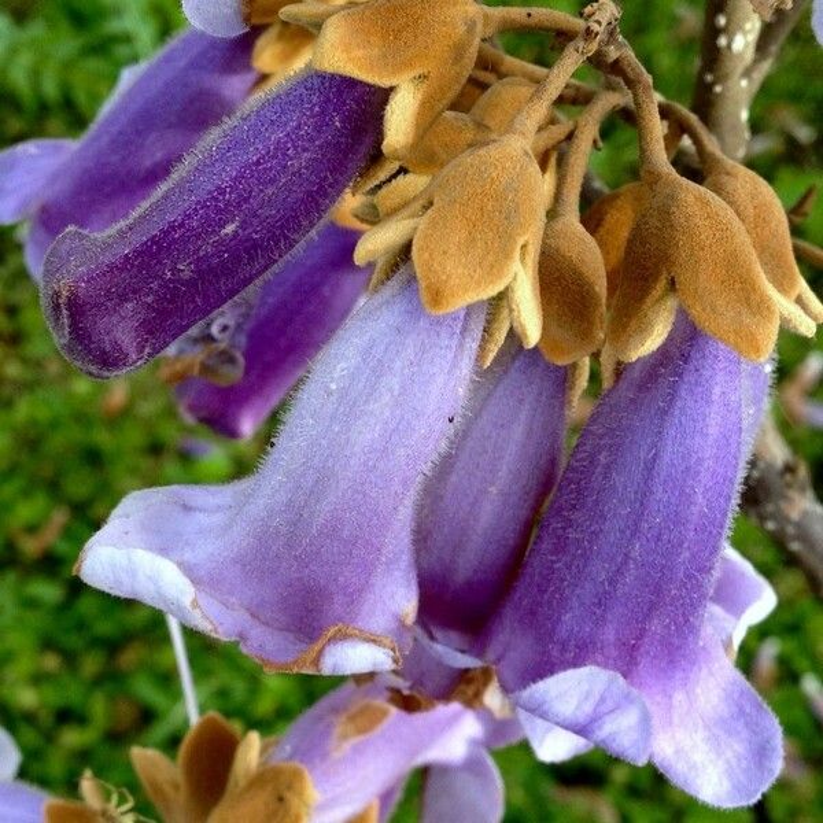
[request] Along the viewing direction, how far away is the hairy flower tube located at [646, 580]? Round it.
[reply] Approx. 24 centimeters.
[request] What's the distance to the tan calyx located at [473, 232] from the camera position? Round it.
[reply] Approx. 23 centimeters.
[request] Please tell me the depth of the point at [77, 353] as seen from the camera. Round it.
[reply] Approx. 23 centimeters.
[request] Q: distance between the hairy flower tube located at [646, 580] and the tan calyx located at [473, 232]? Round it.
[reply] Approx. 4 centimeters.
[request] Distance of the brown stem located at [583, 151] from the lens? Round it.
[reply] Approx. 24 centimeters.
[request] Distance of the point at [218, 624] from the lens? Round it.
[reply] Approx. 23 centimeters.
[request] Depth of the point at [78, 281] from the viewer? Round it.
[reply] Approx. 23 centimeters.
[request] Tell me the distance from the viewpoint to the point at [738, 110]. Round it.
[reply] Approx. 30 centimeters.
